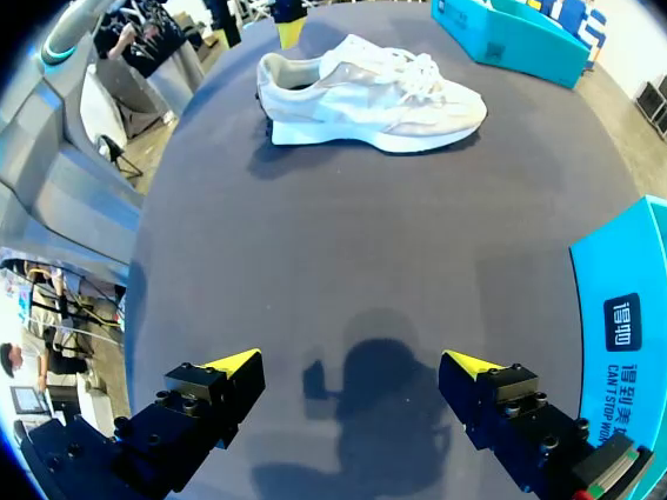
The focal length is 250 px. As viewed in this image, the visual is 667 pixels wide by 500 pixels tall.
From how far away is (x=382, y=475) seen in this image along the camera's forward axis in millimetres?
167

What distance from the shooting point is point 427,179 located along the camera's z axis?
26.2cm

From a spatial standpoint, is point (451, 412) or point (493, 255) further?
point (493, 255)

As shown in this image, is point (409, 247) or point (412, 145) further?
point (412, 145)

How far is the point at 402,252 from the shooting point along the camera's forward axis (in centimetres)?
24.0

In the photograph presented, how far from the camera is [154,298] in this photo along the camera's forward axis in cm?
28.1

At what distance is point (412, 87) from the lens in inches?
8.48

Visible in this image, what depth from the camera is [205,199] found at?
0.32 m

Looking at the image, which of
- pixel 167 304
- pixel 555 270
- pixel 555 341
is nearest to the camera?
pixel 555 341

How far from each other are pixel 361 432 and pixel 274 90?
372mm

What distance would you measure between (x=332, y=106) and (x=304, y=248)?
0.16 metres

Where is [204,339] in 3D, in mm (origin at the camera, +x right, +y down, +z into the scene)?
(-154, 102, 249)

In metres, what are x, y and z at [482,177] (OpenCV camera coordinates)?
(0.178, -0.092, 0.251)

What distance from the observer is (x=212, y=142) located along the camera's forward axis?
35.8 centimetres

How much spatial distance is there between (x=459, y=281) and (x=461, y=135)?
0.18 m

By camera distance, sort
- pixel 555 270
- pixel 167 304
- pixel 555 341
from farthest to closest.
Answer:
pixel 167 304, pixel 555 270, pixel 555 341

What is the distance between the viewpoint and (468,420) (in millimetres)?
72

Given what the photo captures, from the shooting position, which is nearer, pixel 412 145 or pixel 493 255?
pixel 493 255

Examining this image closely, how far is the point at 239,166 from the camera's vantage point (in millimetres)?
322

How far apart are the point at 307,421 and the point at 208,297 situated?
0.584 feet

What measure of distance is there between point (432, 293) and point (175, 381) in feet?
0.71

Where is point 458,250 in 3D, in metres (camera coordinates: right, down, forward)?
(0.127, -0.001, 0.230)

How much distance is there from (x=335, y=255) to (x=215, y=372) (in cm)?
18.7
